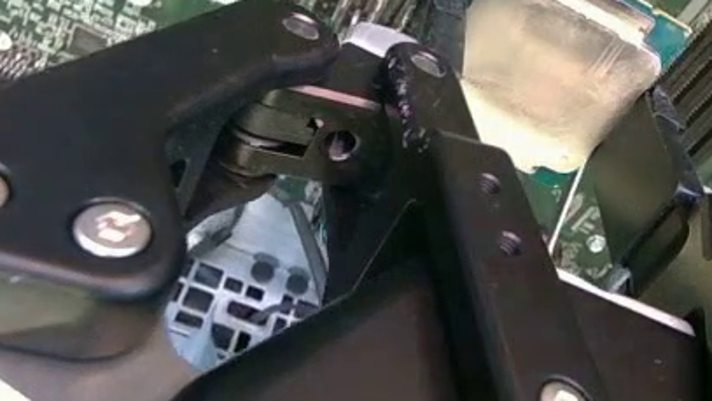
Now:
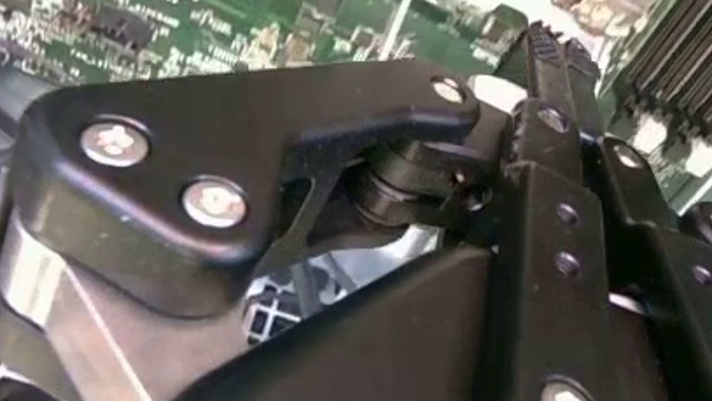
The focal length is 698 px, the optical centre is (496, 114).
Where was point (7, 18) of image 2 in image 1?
hidden
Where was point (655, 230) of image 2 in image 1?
on the gripper
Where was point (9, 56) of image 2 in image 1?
hidden
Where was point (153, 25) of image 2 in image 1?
hidden
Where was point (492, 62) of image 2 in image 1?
hidden
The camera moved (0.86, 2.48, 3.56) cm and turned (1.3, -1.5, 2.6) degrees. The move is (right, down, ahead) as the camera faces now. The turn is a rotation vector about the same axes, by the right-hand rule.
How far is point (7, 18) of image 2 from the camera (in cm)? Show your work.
Same point in image 1: hidden, so can't triangulate
Estimated depth: about 20.7 cm
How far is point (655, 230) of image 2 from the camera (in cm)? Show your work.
Same point in image 1: it moves with the camera, so can't triangulate
Estimated depth: about 10.0 cm
